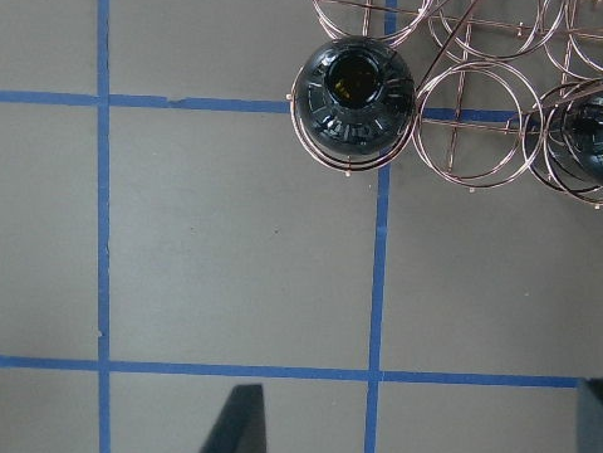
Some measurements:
The end effector points straight at the bottle seen at <353, 89> after shifting 2cm left and 9cm up.
The fingertips would draw even with the bottle seen at <353, 89> after a forward move of 10cm.
